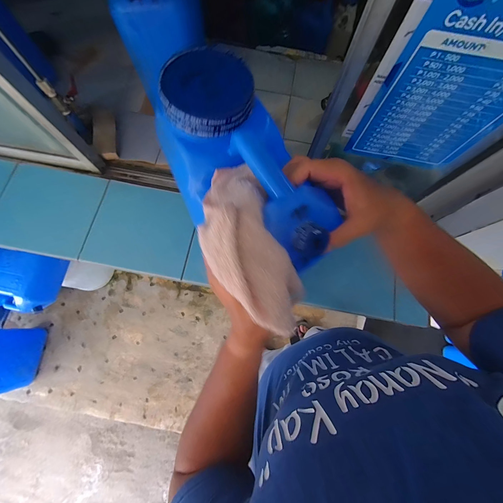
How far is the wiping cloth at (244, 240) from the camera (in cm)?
26.2
